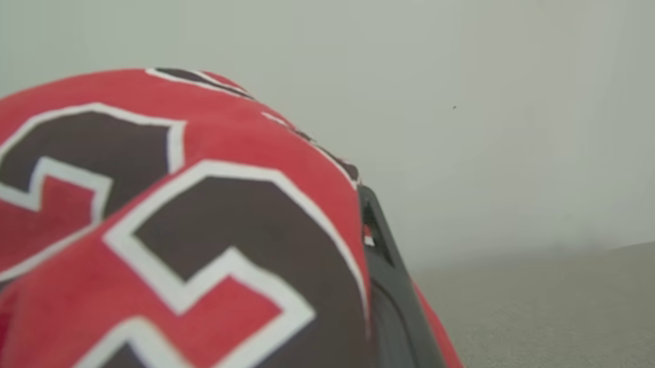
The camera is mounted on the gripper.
What depth would a depth sensor at the camera report for pixel 174,33? 0.439m
which is deeper pixel 566,50 or pixel 110,54 pixel 566,50
Which one is farther, camera-wise: pixel 224,7 or pixel 522,2? pixel 522,2
